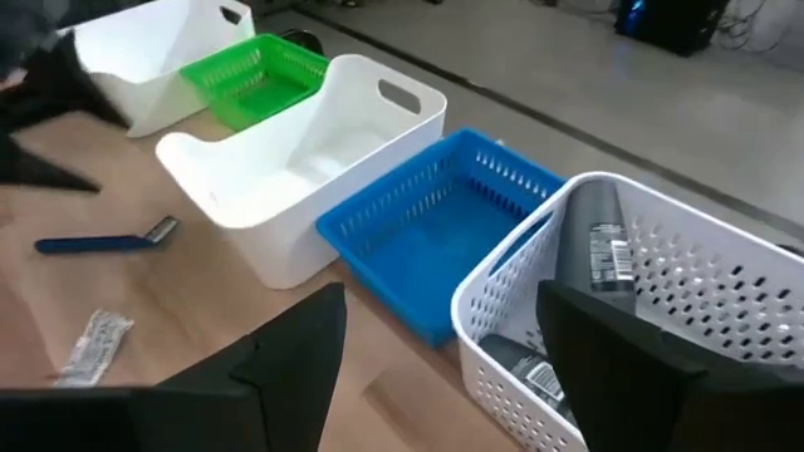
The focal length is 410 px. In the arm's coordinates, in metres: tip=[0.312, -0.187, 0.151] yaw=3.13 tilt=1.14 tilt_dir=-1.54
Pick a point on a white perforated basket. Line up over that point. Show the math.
White perforated basket: at (719, 280)
Going straight down, the gripper lands: below the image
Offset right in the image ≈ 0.156 m
Offset up in the image ≈ 0.076 m
Image right, in the arm's axes = (cos(yaw), sin(yaw)) = (cos(3.13), sin(3.13)) = (-1.000, 0.012)
Image up, in the arm's axes = (-sin(yaw), cos(yaw)) = (-0.012, -1.000)
Move = offset right × image right + offset up × image up = 0.156 × (-1.000, 0.012) + 0.076 × (-0.012, -1.000) = (-0.157, -0.074) m
Goal = tip + move = (0.312, -0.187) + (-0.157, -0.074) = (0.155, -0.261) m
Distance to move = √((-0.157)² + (-0.074)²) = 0.174 m
Lined up to begin with (within 0.02 m)? 0.174 ≥ 0.02, so no
